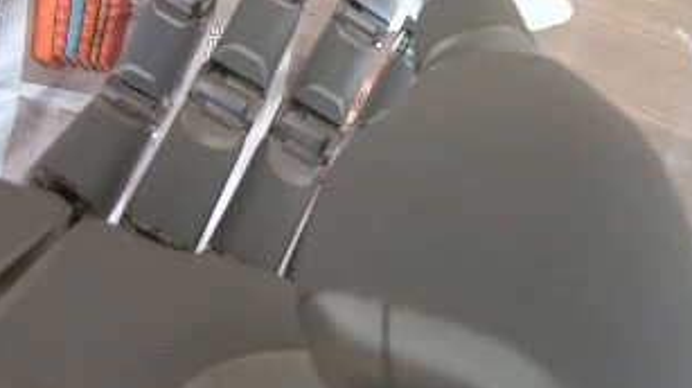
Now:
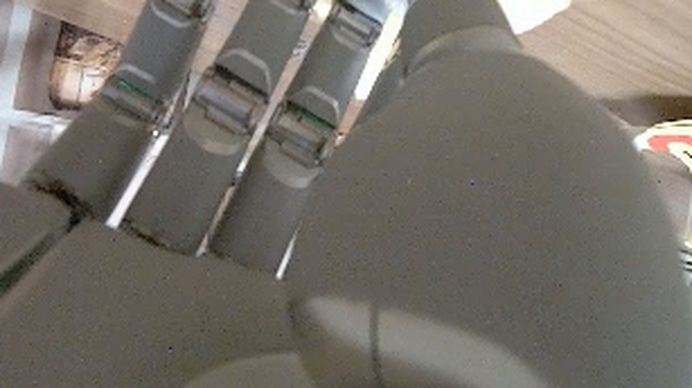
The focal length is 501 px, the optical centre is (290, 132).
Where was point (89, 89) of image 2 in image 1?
hidden
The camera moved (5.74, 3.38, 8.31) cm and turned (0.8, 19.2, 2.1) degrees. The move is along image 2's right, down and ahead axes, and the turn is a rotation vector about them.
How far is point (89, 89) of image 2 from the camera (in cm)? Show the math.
In image 1: hidden, so can't triangulate
Estimated depth ≈ 54.2 cm
